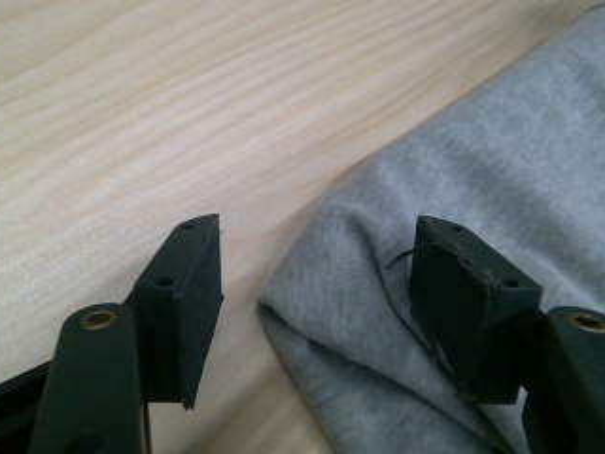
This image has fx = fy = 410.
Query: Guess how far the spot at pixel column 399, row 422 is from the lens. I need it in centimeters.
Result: Approximately 9.0 cm.
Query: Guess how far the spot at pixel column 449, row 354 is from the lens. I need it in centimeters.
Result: Looks like 8.2 cm.
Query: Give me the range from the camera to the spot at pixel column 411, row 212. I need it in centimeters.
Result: It's 10.9 cm away.
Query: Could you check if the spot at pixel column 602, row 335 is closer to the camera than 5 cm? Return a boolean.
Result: false
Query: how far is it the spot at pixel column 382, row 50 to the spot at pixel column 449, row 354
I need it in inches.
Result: They're about 6.0 in apart.
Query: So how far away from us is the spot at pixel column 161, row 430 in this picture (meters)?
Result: It's roughly 0.098 m from the lens.
